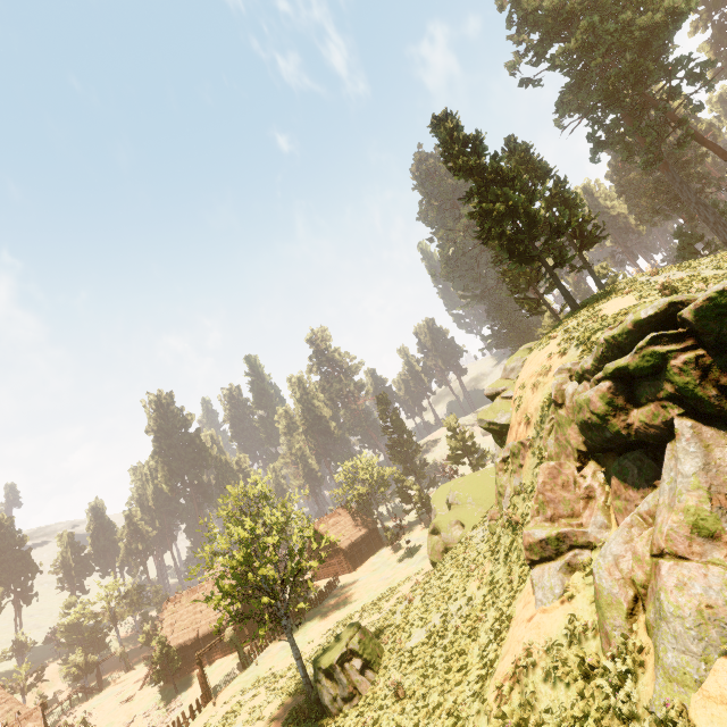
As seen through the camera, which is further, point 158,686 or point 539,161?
point 158,686

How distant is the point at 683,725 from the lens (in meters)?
5.46

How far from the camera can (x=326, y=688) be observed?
17438mm

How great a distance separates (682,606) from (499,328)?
75.6m

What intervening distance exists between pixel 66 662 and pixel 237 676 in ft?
196

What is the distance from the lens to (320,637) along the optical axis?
31.0m

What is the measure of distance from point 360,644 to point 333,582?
33071 millimetres

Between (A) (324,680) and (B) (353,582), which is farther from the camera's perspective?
(B) (353,582)

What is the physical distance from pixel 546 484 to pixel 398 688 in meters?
11.0

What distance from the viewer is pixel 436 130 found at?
25.0 meters

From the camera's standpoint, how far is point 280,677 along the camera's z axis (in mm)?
27328

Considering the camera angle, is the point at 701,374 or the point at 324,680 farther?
the point at 324,680

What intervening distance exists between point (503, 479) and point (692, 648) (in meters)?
13.8

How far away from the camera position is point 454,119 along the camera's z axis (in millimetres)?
23922

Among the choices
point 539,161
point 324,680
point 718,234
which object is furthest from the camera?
point 718,234

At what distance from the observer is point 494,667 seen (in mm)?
11633

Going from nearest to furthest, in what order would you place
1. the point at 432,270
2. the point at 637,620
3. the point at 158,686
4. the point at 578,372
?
1. the point at 637,620
2. the point at 578,372
3. the point at 158,686
4. the point at 432,270

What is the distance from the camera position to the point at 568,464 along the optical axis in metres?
13.1

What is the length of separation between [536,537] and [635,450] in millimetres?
4156

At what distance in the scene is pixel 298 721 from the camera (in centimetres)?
1920

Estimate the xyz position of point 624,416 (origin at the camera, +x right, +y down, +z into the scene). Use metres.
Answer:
(7.00, 1.42, 9.76)

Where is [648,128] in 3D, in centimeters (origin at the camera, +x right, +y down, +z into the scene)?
(2537, -2091, 3241)

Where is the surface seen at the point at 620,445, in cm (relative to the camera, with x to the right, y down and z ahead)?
(749, 240, 1059)
